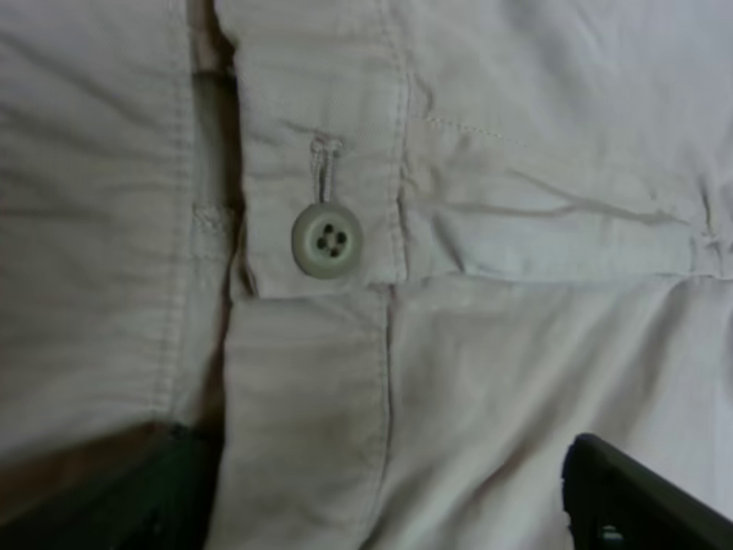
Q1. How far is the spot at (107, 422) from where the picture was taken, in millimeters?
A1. 97mm

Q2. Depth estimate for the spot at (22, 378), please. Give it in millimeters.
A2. 90mm

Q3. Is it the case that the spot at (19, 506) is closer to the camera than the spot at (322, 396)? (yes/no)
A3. Yes

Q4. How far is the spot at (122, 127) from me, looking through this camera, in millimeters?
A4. 98mm

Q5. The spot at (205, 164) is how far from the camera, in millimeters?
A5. 106mm

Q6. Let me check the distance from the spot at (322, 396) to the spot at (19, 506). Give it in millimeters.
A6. 62mm

